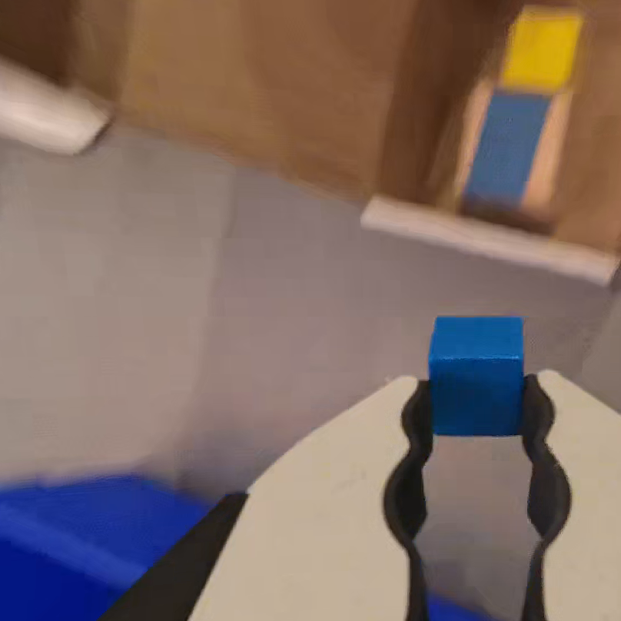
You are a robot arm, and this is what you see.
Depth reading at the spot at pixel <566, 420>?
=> 0.100 meters
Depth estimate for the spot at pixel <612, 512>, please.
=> 0.077 meters
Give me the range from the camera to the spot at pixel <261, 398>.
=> 0.350 meters
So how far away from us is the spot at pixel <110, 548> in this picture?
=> 0.273 meters
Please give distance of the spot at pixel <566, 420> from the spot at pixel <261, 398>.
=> 0.261 meters
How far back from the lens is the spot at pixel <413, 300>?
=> 0.309 meters
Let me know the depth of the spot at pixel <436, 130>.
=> 0.298 meters
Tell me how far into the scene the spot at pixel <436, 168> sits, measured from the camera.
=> 0.304 meters
